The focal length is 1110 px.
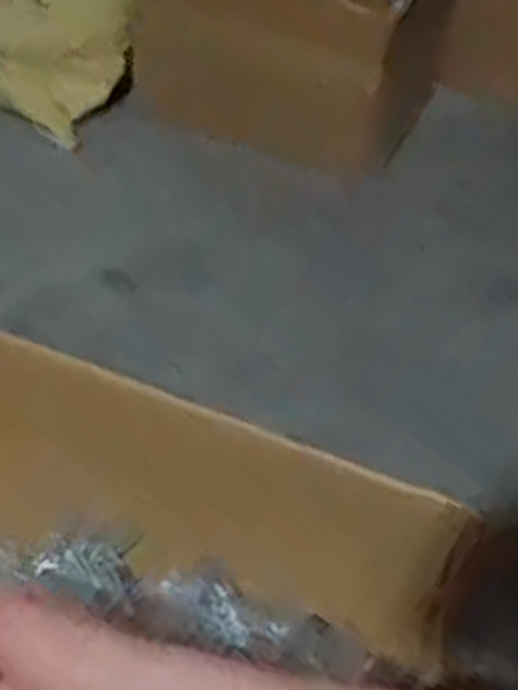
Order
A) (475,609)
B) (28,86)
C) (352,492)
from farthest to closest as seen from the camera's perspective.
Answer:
1. (28,86)
2. (475,609)
3. (352,492)

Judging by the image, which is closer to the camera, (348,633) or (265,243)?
(348,633)

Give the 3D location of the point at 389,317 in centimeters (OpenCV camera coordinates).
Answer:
(12.5, -2.7, 106.3)

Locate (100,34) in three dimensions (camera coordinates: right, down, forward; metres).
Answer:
(-0.180, -0.353, 1.244)

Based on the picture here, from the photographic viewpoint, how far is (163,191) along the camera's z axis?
1.10 metres

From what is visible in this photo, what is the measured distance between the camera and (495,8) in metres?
1.29

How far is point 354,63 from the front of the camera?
1.11 m

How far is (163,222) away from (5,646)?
25.17 inches

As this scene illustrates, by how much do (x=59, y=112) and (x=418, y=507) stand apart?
75.0 centimetres

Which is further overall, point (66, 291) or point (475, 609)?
point (66, 291)

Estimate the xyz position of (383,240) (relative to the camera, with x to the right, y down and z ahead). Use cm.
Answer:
(12.2, -10.2, 108.2)

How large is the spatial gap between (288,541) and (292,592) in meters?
0.05

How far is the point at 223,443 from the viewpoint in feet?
2.23

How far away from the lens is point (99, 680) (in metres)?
0.49

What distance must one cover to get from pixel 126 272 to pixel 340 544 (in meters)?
0.48

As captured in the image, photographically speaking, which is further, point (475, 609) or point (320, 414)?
point (320, 414)

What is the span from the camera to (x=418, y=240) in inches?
42.22

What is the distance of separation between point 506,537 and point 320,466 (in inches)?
9.31

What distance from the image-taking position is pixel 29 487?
784 mm

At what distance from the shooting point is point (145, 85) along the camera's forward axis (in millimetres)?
1257

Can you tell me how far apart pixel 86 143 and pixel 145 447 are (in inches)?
21.84

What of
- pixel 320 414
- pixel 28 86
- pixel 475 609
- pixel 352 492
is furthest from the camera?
pixel 28 86

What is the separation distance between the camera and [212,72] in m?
1.22
